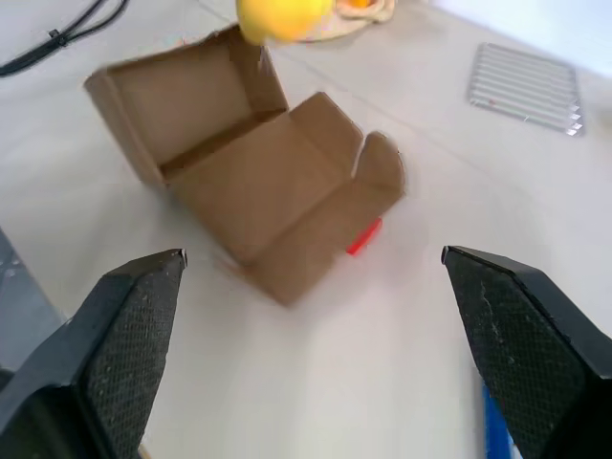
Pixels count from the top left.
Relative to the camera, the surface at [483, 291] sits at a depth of 0.08 metres.
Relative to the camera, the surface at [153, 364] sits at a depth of 0.08 metres.
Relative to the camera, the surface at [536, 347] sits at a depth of 0.06 metres.
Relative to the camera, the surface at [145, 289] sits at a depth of 0.08 metres.
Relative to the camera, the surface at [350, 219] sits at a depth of 0.30 metres.
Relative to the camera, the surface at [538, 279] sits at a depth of 0.07 metres.
